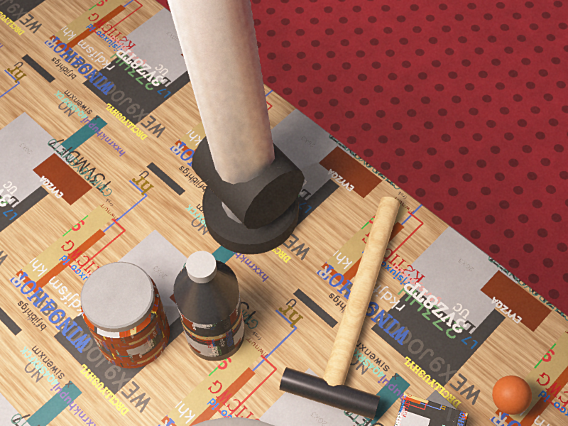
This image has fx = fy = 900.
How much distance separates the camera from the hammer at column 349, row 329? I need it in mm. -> Roughly 1032mm.
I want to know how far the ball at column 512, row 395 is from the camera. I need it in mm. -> Roughly 975mm.
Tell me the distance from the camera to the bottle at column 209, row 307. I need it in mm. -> Roughly 925mm.
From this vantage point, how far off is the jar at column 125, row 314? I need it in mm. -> Roughly 943mm.
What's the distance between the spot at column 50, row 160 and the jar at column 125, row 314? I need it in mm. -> Roughly 329mm.
